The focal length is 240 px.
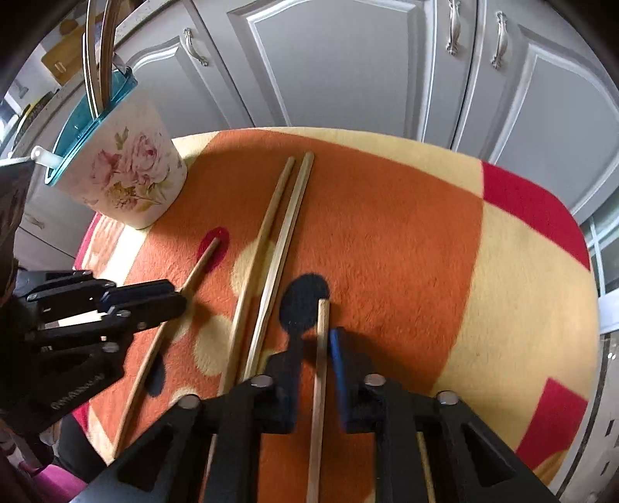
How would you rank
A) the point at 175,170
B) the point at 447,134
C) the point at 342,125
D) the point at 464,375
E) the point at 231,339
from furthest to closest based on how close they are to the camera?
the point at 342,125 > the point at 447,134 > the point at 175,170 > the point at 231,339 > the point at 464,375

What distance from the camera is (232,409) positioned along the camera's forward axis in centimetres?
6.3

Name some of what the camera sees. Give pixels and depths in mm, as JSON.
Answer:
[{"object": "fleece blanket", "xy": [387, 240], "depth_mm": 137}, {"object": "cream holder", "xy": [132, 174], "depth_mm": 135}]

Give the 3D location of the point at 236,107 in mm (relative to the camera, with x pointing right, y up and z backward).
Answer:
(-172, 380, -426)

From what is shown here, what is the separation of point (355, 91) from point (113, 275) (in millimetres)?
454

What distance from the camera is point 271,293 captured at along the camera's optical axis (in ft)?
0.45

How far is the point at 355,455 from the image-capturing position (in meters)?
0.10

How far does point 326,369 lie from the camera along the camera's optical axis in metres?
0.12

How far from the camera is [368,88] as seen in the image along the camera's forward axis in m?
0.31

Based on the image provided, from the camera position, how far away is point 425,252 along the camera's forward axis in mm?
129

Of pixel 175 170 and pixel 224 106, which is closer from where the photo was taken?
pixel 175 170

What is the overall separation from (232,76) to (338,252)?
0.47m

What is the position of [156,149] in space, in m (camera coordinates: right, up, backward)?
(-0.129, 0.104, -0.147)

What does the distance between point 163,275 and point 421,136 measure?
0.47 metres

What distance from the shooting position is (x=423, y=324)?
0.12 m

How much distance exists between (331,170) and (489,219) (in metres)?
0.12

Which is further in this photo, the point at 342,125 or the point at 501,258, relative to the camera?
the point at 342,125

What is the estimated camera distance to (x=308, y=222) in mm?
152
